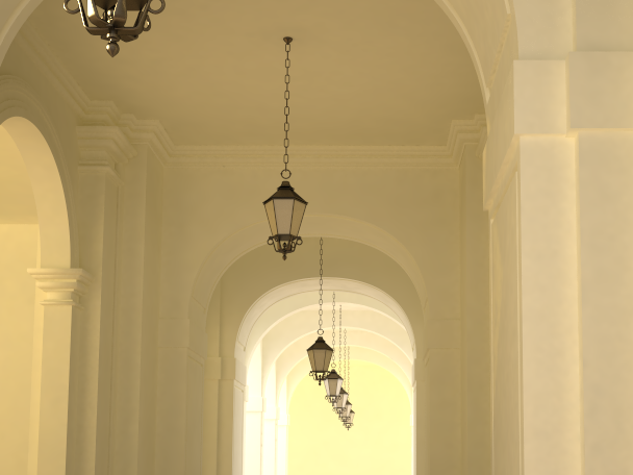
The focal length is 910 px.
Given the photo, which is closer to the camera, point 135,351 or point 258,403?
point 135,351

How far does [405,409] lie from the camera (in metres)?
39.3

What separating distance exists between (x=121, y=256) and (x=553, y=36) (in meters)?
8.74

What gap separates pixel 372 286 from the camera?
724 inches

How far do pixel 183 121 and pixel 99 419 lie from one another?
4310mm

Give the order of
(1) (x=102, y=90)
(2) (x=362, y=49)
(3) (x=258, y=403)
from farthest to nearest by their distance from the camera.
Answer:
1. (3) (x=258, y=403)
2. (1) (x=102, y=90)
3. (2) (x=362, y=49)

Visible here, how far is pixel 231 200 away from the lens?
14097mm

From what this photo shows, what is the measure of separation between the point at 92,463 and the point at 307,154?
5.55m

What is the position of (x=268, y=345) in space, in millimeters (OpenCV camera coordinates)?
(-1447, 3213, 27178)

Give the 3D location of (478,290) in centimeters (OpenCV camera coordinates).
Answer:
(223, 72, 1249)

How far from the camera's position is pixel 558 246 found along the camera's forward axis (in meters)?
4.96

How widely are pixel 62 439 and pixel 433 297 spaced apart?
18.5ft

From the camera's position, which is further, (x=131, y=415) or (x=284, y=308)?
(x=284, y=308)

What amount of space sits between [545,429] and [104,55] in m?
8.20

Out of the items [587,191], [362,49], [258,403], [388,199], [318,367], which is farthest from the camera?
[258,403]

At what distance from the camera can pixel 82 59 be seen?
11.5 m

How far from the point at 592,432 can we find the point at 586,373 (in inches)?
12.3

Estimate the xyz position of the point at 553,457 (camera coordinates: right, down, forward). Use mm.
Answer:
(1255, 1157, 4667)

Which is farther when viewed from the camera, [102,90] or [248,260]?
[248,260]

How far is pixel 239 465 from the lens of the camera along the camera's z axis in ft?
60.6

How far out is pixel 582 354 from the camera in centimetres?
471

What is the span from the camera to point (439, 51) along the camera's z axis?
1097cm

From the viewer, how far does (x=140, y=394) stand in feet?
40.9
